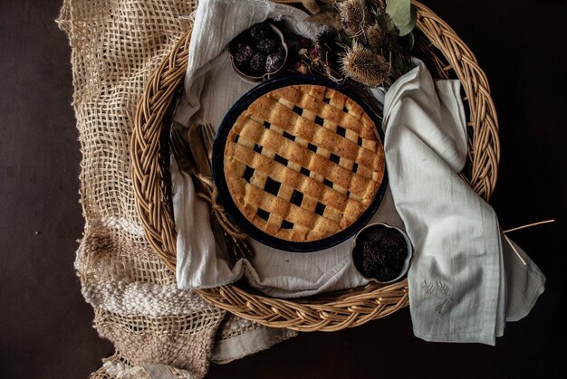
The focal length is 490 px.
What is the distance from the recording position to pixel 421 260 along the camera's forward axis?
3.17 feet

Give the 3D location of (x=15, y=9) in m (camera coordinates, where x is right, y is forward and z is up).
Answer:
(-0.67, 1.22, 0.45)

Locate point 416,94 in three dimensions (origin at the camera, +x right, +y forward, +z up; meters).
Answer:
(0.27, 1.00, 0.20)

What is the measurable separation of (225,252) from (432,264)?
0.43 m

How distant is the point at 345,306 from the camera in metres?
0.98

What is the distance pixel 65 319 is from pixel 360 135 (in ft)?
2.74

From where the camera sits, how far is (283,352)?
1188mm

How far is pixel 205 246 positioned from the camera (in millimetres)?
981

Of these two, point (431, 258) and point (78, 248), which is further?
point (78, 248)

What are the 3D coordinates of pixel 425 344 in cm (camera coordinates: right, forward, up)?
(35, 120, -38)

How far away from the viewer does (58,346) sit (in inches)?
46.6

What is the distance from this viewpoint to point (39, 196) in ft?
3.94

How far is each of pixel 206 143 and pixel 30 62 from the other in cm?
53

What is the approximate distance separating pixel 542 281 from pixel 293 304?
52 centimetres

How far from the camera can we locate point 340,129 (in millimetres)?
1056

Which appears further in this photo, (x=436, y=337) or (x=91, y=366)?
(x=91, y=366)

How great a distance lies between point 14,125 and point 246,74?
618 millimetres

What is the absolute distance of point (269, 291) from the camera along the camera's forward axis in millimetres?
1062

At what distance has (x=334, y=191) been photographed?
103 cm

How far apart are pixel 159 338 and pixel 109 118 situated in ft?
1.68

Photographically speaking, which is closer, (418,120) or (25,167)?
(418,120)
